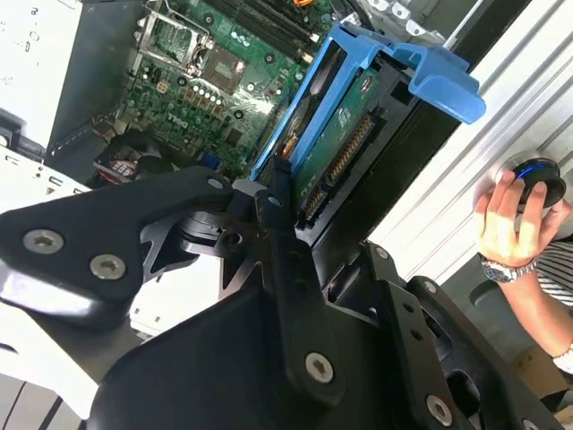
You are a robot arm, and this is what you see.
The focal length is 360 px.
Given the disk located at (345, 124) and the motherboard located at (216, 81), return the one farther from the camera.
The more distant is the motherboard.

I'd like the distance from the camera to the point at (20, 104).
The depth is 28.9 cm.

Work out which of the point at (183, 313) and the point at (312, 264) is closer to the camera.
Should be the point at (312, 264).

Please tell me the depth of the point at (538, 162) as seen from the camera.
Approximately 44.1 cm.

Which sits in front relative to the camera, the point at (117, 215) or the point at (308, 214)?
The point at (117, 215).

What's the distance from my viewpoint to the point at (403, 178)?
Estimated at 11.5 cm.

